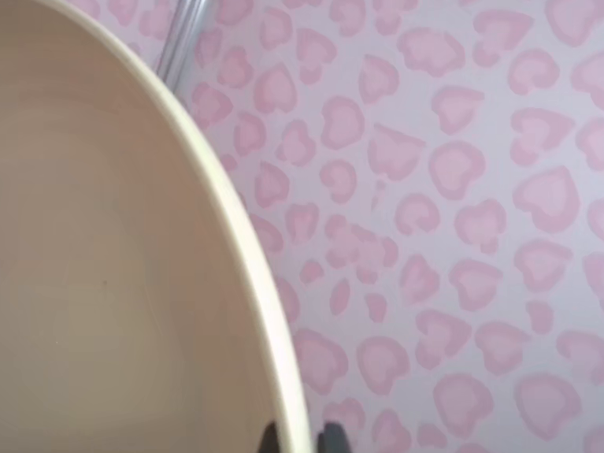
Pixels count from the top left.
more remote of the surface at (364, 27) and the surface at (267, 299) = The surface at (364, 27).
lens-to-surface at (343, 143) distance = 748 mm.
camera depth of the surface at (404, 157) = 717 mm.
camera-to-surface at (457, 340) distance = 705 mm.
